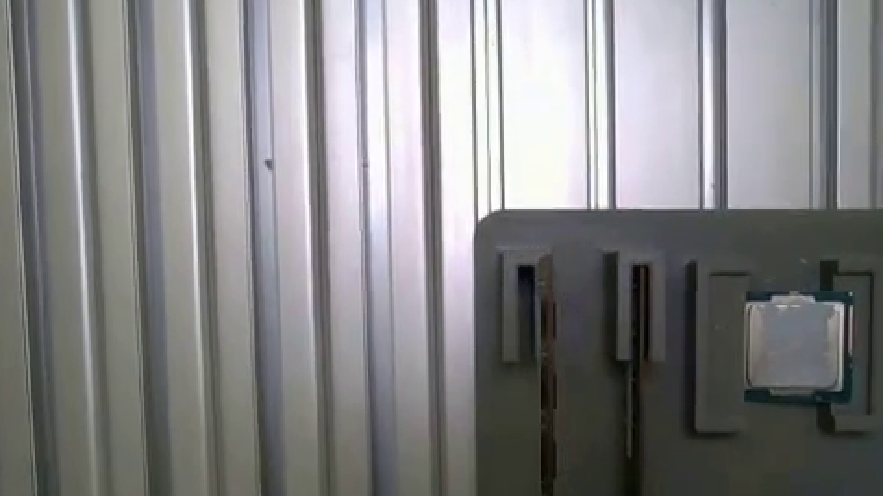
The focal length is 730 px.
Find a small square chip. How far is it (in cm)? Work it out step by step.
Position in the image: (796, 330)
Opposite edges: (798, 293), (798, 402)
Apparent size = 402 - 293 = 109 px
Real size ~ 3.7 cm
Distance from the camera = focal length * real size / apparent size = 730 * 3.7 / 109 = 24.8 cm
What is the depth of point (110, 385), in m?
0.255
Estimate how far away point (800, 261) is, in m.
0.247
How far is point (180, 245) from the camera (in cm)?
25.3
